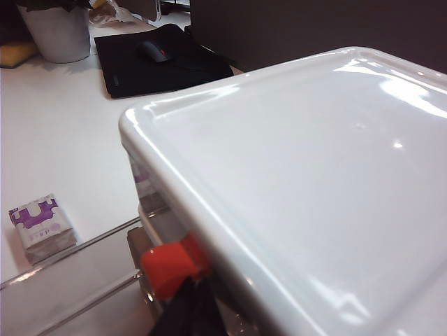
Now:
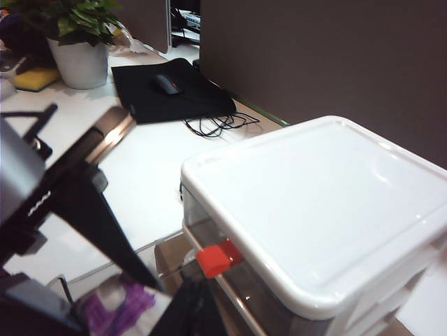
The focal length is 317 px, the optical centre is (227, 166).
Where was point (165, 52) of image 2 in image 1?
[154, 19]
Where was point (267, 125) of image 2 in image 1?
hidden
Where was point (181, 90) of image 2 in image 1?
[170, 57]
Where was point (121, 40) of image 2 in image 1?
[106, 10]
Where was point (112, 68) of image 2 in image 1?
[95, 39]
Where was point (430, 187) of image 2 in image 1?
out of view
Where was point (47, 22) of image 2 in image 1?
out of view
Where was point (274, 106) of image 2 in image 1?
hidden
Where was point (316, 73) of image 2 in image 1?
[324, 24]
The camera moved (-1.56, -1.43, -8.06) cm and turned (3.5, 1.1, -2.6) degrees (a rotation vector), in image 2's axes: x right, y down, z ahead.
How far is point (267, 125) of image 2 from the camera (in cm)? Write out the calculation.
Match in image 1: hidden, so can't triangulate
Depth ≈ 81.6 cm
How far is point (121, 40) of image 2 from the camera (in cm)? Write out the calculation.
Match in image 1: (106, 10)
Lens distortion: small
Without the rotation = (106, 10) rotated by (-3.5, -1.1, 2.6) degrees = (109, 27)
Parallax in y = 27 − 40 = -13 px
Pixels from centre = 27 − 166 = -139 px
Depth = (focal length × move down − pixels from centre × move ahead) ÷ parallax = (317 × (-1.43) − (-139) × (-8.06)) ÷ (-13) = (-453.31 − 1120.34) ÷ (-13) = -1573.65 ÷ (-13) = 121.1 cm
